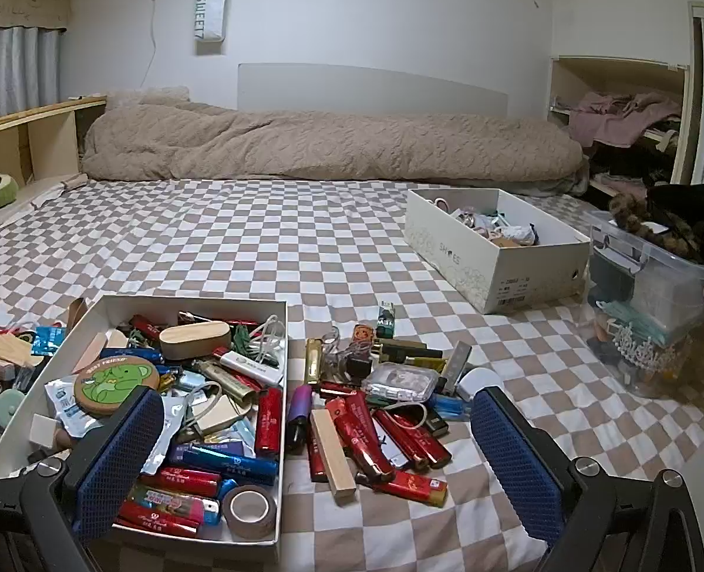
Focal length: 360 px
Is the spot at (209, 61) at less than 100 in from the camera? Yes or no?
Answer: yes
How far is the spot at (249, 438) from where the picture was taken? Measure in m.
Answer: The spot at (249, 438) sits about 0.306 m away.
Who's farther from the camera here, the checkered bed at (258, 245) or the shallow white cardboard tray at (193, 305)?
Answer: Looks like the checkered bed.
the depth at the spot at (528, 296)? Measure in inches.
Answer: It's 22.3 in away.
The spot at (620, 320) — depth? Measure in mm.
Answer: Maybe 428 mm.
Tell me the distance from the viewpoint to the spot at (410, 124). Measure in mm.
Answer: 1164 mm.
